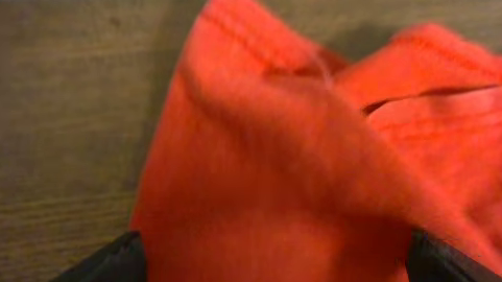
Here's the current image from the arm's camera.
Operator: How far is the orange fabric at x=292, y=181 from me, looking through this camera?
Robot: Approx. 11.6 cm.
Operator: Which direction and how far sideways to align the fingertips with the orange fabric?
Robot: Right 0.6 cm.
